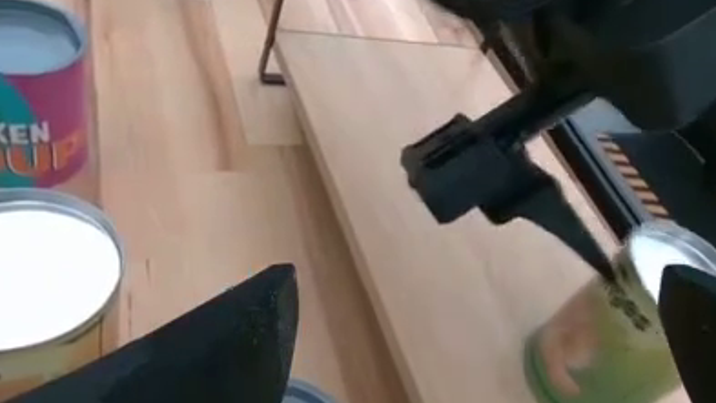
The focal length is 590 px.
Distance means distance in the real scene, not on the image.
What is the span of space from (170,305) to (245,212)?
0.079 metres

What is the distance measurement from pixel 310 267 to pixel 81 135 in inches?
5.97

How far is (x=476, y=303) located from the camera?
1.099 feet

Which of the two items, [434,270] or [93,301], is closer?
[93,301]

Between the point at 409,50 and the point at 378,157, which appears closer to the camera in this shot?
the point at 378,157

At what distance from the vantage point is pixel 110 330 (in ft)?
0.778

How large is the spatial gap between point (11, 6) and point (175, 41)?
0.158 m

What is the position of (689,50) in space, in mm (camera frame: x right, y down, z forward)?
(98, -45, 163)

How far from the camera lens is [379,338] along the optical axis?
0.357 m

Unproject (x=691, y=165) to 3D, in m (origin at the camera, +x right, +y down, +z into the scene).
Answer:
(1.318, -0.142, 2.186)

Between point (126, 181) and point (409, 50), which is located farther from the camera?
point (409, 50)

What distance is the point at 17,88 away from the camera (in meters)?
0.304

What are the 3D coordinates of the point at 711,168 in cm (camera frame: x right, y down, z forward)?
(139.6, -12.8, 217.3)

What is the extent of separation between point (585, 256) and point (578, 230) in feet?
0.048

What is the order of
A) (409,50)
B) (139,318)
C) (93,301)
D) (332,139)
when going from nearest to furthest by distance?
(93,301)
(139,318)
(332,139)
(409,50)

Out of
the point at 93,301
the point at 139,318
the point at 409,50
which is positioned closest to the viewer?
the point at 93,301

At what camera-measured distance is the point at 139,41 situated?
18.36 inches

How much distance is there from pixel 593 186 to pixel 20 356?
17.31 inches

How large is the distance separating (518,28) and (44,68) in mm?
231

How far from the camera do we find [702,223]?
1.923 metres

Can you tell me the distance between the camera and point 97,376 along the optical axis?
6.9 centimetres

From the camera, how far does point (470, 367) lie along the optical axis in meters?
0.305

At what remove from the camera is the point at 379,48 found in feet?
1.565
